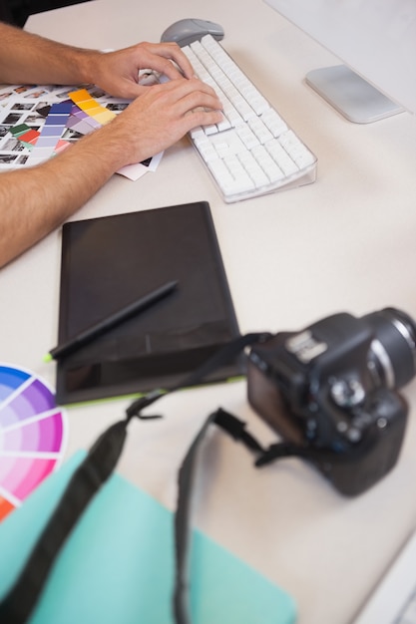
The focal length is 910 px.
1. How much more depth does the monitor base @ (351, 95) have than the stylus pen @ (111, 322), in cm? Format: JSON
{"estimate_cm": 28.2}
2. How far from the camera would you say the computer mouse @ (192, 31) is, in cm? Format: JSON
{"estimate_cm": 148.4}
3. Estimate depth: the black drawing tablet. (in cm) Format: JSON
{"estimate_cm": 109.5}
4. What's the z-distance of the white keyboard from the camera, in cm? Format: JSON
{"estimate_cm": 124.4}
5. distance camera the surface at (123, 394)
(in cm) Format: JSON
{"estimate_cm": 98.3}
